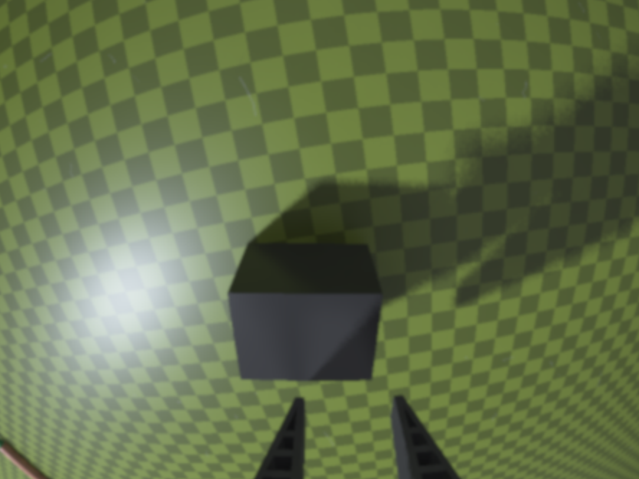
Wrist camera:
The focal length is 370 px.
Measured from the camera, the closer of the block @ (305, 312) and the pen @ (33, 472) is the block.
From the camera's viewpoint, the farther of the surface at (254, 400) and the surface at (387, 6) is the surface at (254, 400).
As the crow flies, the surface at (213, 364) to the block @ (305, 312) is 0.075 m.
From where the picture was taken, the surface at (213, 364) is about 0.152 m away.
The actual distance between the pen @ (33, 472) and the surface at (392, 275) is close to 0.335 m.
